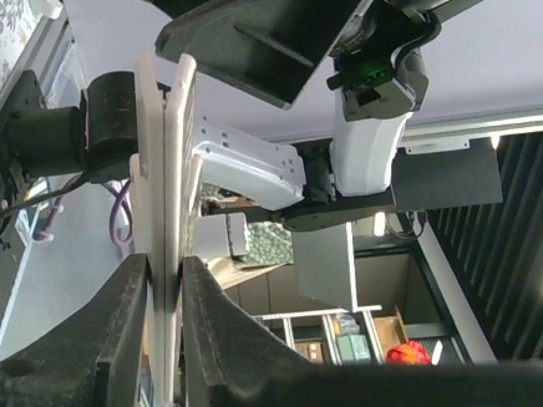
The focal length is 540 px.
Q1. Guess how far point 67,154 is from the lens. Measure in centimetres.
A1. 45.2 centimetres.

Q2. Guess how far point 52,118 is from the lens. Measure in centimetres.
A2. 45.1 centimetres.

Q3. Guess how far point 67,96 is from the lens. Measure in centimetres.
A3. 65.5 centimetres.

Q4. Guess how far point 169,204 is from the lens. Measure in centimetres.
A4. 11.7 centimetres.

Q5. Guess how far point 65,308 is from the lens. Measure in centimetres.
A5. 57.0 centimetres.

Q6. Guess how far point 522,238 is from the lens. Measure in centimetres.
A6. 397.2 centimetres.

